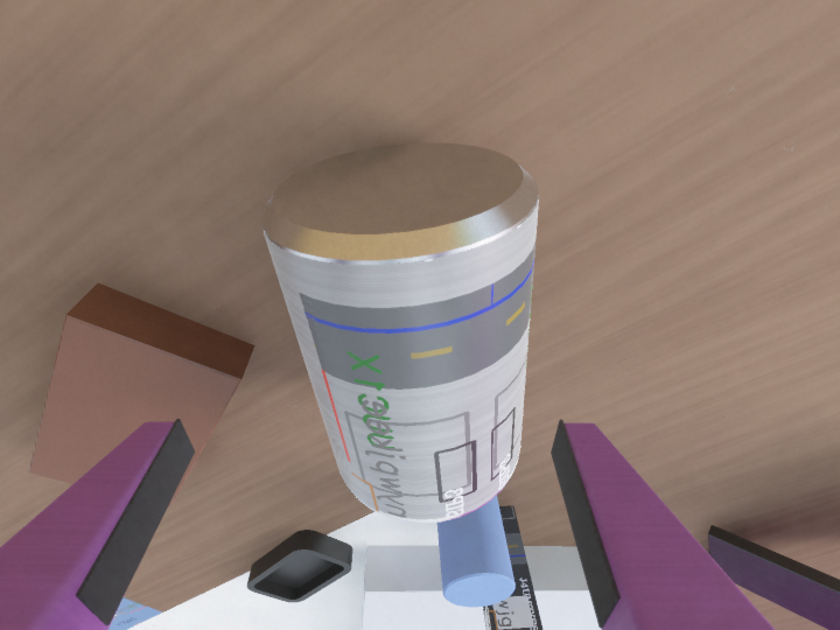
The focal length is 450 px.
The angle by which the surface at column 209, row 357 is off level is 90°.
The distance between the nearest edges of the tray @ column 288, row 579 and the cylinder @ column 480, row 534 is 8.0 centimetres.
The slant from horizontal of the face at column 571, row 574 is 90°.
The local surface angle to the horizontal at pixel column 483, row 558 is 90°.
